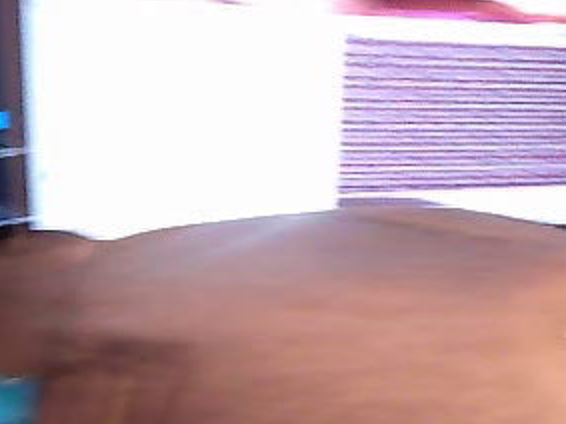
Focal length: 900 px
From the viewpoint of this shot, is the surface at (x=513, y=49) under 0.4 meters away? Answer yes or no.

No

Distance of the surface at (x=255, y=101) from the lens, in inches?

24.4 inches

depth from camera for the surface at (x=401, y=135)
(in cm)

64.8 centimeters

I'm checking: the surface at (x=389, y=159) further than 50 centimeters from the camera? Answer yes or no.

Yes

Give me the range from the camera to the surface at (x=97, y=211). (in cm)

60.9 centimeters

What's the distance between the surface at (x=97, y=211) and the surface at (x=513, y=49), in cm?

31.2 centimeters

